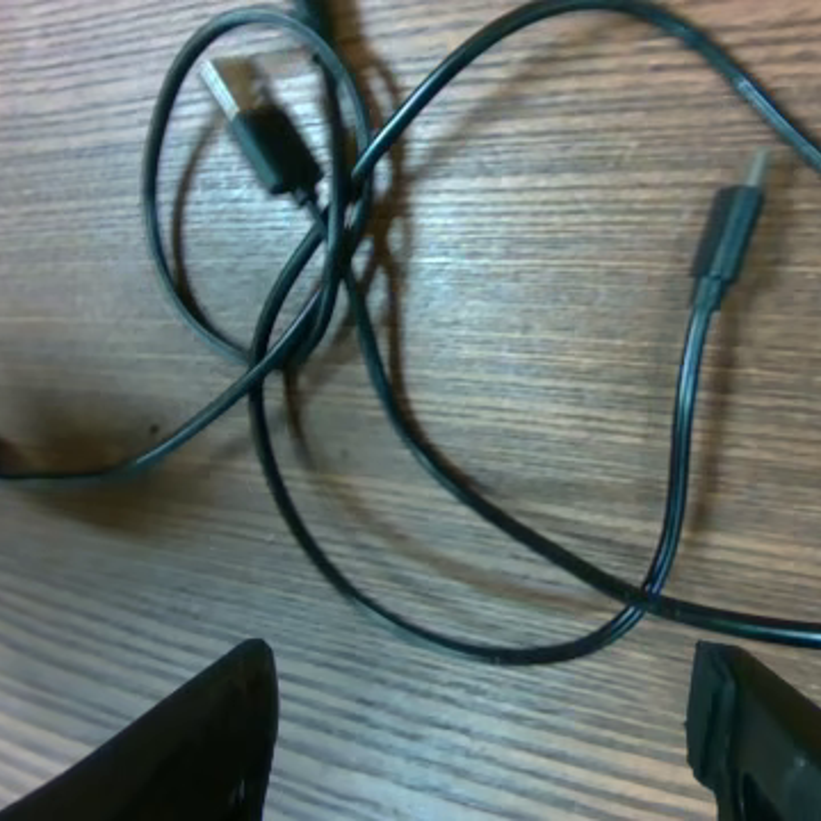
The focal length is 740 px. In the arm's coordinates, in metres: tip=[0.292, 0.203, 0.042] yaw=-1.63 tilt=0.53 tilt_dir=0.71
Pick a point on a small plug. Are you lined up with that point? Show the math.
Small plug: at (261, 126)
Where the gripper would land: (596, 576)
Error right in the image: about -0.074 m
Error up in the image: about 0.092 m
Image right, in the arm's axes = (cos(yaw), sin(yaw)) = (cos(-1.63), sin(-1.63)) = (-0.059, -0.998)
Image up, in the arm's axes = (-sin(yaw), cos(yaw)) = (0.998, -0.059)
Move = error right * image right + error up * image up = -0.074 * (-0.059, -0.998) + 0.092 * (0.998, -0.059) = (0.096, 0.068) m
Target = tip + move = (0.292, 0.203) + (0.096, 0.068) = (0.388, 0.271) m
Distance to move = sqrt(0.096^2 + 0.068^2) = 0.118 m
Lined up (within 0.02 m)? 0.118 >= 0.02, so no
